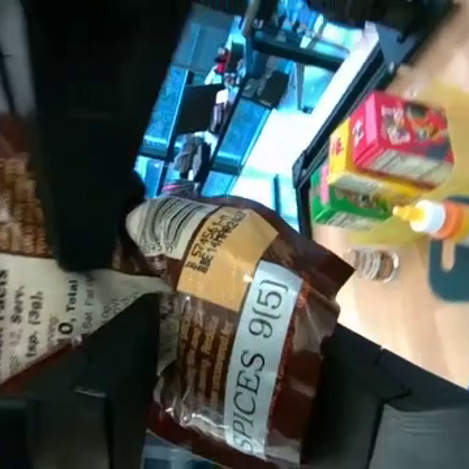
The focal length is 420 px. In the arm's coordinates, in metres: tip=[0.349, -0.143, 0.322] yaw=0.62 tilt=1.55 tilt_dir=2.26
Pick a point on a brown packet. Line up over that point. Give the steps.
Brown packet: at (255, 279)
Going straight down, the gripper lands at: (213, 312)
Error right in the picture: about 0.023 m
Error up in the picture: about -0.021 m, after correcting for the viewing angle (in raw pixels, the point is above the landing spot)
Picture right, in the arm's axes = (cos(yaw), sin(yaw)) = (cos(0.62), sin(0.62)) = (0.814, 0.581)
Picture up, in the arm's axes = (-sin(yaw), cos(yaw)) = (-0.581, 0.814)
Move = error right * picture right + error up * picture up = 0.023 * (0.814, 0.581) + (-0.021) * (-0.581, 0.814) = (0.031, -0.004) m
Goal = tip + move = (0.349, -0.143) + (0.031, -0.004) = (0.380, -0.147) m
Length of the move = sqrt(0.031^2 + (-0.004)^2) = 0.031 m
Already lined up (within 0.02 m)? 0.031 >= 0.02, so no
